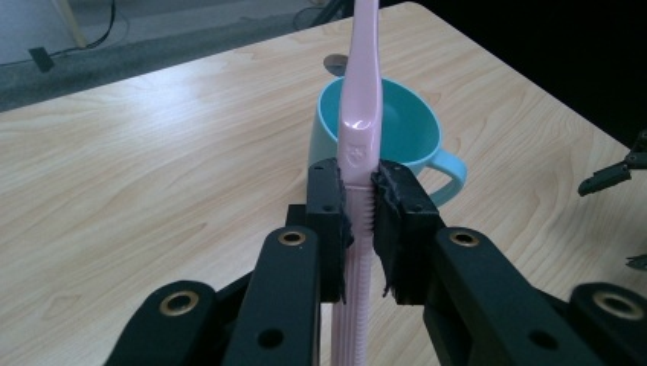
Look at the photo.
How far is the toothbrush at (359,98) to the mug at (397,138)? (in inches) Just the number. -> 7.3
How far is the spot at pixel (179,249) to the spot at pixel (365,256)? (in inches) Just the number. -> 7.5
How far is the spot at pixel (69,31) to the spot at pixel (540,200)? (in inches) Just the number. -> 63.8
